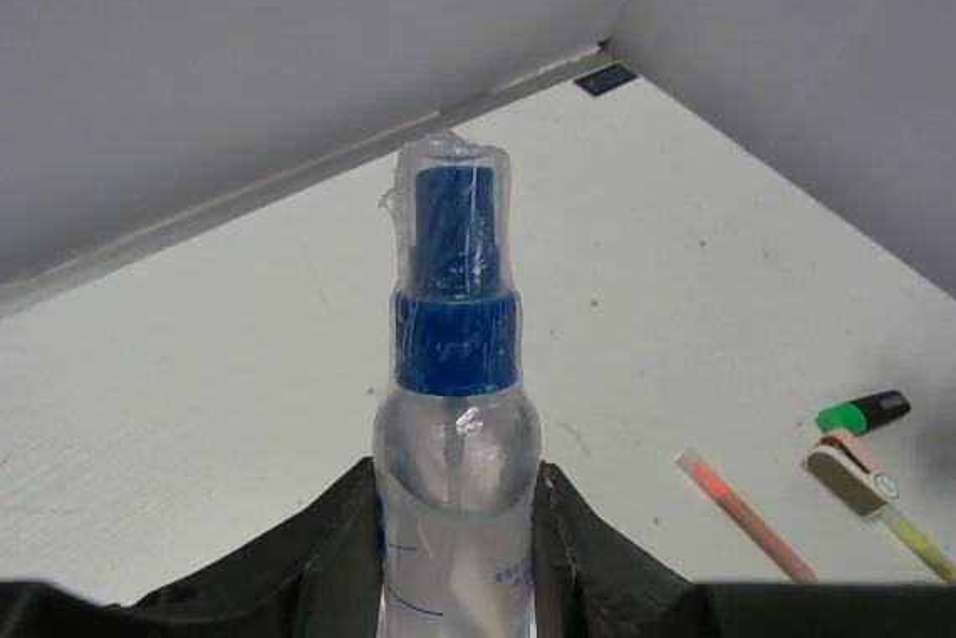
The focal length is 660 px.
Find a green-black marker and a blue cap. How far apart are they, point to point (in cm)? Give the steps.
Green-black marker: at (862, 413), depth ≈ 52.6 cm
Blue cap: at (457, 308), depth ≈ 11.1 cm
Gap across the image ≈ 31.1 cm
Depth gap = 52.6 − 11.1 = 41.5 cm
Total distance = √(gap across the image² + depth gap²) = √(31.1² + 41.5²) = 51.9 cm
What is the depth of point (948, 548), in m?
0.491
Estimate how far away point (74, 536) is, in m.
0.321
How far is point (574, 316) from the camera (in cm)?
51.5
